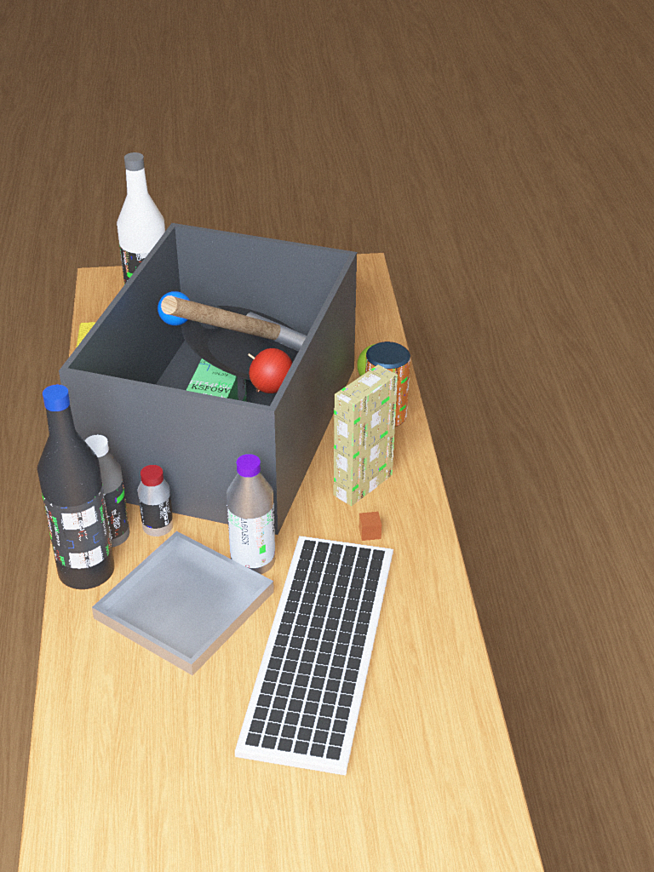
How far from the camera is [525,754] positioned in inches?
88.64

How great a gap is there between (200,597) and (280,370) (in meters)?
0.337

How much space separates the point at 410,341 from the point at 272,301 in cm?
133.6

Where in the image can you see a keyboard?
[317,657]

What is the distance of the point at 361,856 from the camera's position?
1325 mm

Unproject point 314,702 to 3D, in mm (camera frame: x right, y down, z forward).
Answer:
(-15, 318, 1460)

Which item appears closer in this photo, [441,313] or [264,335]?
[264,335]

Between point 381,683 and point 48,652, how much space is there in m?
0.419

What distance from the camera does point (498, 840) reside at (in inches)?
52.77

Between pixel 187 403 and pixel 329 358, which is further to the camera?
pixel 329 358

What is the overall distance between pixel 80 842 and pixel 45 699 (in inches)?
8.09

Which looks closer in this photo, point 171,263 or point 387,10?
point 171,263

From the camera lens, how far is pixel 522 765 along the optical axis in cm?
223.3

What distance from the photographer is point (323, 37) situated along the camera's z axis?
4.800m

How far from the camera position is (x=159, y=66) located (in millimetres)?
4577

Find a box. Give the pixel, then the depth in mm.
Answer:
(364, 434), 1682 mm

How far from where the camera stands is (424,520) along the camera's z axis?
1.723 metres

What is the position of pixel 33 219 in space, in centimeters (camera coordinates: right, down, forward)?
(-89.0, -65.7, 371.9)

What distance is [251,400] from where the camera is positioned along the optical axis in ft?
6.313
